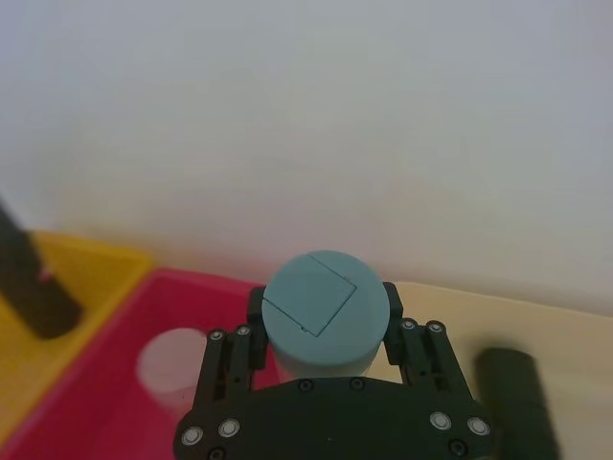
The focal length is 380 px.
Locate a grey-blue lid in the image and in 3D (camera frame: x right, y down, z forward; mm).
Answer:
[326,311], at (7, 33, 150)

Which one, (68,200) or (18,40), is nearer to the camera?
(18,40)

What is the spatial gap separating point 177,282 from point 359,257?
165mm

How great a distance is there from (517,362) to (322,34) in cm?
28.6

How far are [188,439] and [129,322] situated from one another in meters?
0.245

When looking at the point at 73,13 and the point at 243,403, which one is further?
the point at 73,13

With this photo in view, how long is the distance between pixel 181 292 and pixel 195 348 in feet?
0.295

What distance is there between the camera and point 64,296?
0.360m

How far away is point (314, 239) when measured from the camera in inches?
13.43

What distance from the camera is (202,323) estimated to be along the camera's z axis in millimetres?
360

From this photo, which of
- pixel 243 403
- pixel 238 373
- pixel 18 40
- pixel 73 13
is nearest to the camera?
pixel 243 403

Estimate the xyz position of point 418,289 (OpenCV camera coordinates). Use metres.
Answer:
(0.090, 0.049, 0.309)

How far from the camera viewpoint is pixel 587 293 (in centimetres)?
28.9

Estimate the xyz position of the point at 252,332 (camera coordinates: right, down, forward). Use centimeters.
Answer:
(-2.3, 4.1, 15.2)

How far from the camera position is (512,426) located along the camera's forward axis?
0.868 feet

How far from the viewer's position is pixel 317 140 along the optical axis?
0.888 ft

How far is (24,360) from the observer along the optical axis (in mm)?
355

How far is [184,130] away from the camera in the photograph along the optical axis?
0.990 feet
